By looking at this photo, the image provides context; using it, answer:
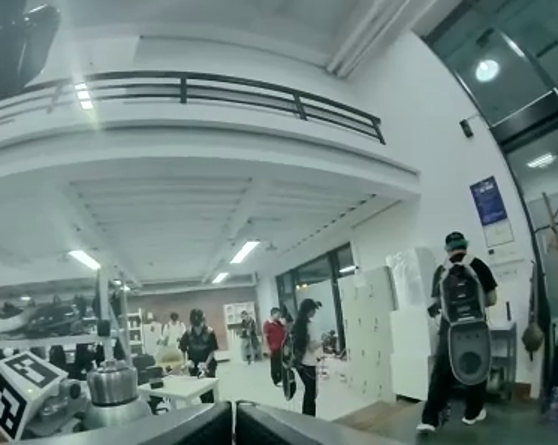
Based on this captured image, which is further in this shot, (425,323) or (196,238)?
(196,238)

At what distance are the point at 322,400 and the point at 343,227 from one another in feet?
9.384

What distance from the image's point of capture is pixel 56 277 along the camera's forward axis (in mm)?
1010

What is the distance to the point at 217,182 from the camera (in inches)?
99.21

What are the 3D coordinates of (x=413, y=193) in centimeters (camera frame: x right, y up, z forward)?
(167.3, 42.9, 281.6)

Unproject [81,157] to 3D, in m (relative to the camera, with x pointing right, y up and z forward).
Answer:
(-1.371, 0.578, 1.320)

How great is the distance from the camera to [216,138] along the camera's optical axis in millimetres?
1814

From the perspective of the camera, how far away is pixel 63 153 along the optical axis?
1.275 metres

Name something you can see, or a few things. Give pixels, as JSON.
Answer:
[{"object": "backpack", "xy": [457, 326]}]

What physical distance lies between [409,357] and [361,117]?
127.16 inches

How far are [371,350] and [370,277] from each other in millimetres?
997

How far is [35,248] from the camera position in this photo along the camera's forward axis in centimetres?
249.9

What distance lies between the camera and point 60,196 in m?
1.633

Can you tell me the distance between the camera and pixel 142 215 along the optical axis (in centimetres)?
276.0

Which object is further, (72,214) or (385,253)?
(385,253)

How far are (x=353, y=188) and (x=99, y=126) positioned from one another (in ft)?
8.002

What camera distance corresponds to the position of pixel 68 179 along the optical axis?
1.387m

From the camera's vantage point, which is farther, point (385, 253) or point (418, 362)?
point (385, 253)
